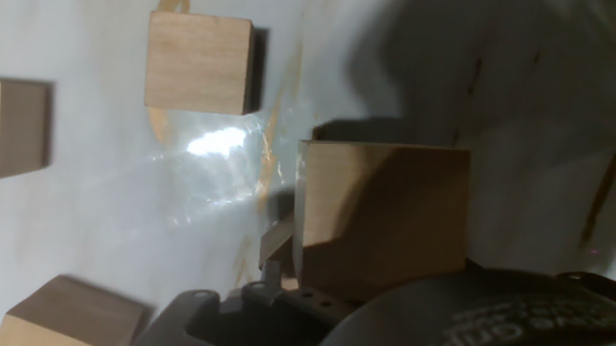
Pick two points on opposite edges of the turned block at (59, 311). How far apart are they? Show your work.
Physical size ≈ 7.4 cm
Edges: (10, 311), (143, 311)
Size in pixels = 143 − 10 = 133 px
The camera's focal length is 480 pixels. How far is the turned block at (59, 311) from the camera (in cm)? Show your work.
Depth = focal length × physical size / size in pixels = 480 × 7.4 / 133 = 26.7 cm
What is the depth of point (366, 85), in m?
0.292
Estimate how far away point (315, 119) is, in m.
0.294
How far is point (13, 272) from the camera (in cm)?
30.4
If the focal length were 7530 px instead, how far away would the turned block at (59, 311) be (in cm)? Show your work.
Depth = focal length × physical size / size in pixels = 7530 × 7.4 / 133 = 419.0 cm
